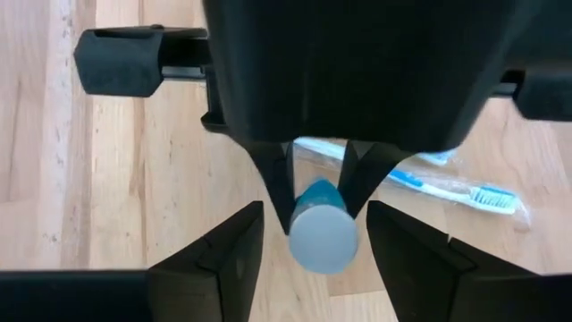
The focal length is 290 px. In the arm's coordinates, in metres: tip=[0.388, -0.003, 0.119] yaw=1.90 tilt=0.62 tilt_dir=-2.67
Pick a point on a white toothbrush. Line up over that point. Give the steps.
White toothbrush: at (489, 199)
Spot straight below the gripper: (315, 211)
Error right in the image ≈ 0.124 m
Error up in the image ≈ 0.016 m
Image right, in the arm's axes = (cos(yaw), sin(yaw)) = (cos(1.90), sin(1.90)) = (-0.323, 0.946)
Image up, in the arm's axes = (-sin(yaw), cos(yaw)) = (-0.946, -0.323)
Move = error right × image right + error up × image up = 0.124 × (-0.323, 0.946) + 0.016 × (-0.946, -0.323) = (-0.055, 0.112) m
New position = tip + move = (0.388, -0.003) + (-0.055, 0.112) = (0.333, 0.109) m
Length of the move = √((-0.055)² + 0.112²) = 0.125 m
Lined up before moving (within 0.02 m)? 0.125 ≥ 0.02, so no
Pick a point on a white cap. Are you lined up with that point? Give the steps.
White cap: at (323, 236)
Spot straight below the gripper: (315, 211)
Error right in the image ≈ 0.002 m
Error up in the image ≈ -0.009 m
Image right, in the arm's axes = (cos(yaw), sin(yaw)) = (cos(1.90), sin(1.90)) = (-0.323, 0.946)
Image up, in the arm's axes = (-sin(yaw), cos(yaw)) = (-0.946, -0.323)
Move = error right × image right + error up × image up = 0.002 × (-0.323, 0.946) + (-0.009) × (-0.946, -0.323) = (0.008, 0.005) m
New position = tip + move = (0.388, -0.003) + (0.008, 0.005) = (0.396, 0.002) m
Length of the move = √(0.008² + 0.005²) = 0.009 m
Lined up (within 0.02 m)? 0.009 < 0.02, so yes
